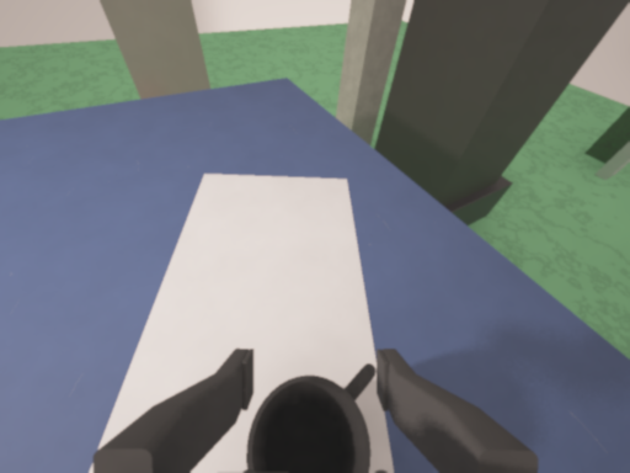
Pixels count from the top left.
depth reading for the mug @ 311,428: 22.1 cm
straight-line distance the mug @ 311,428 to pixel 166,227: 29.1 cm
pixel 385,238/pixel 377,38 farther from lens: Pixel 377,38
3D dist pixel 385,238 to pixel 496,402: 20.5 cm
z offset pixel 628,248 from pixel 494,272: 117.8 cm
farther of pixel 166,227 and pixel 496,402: Pixel 166,227
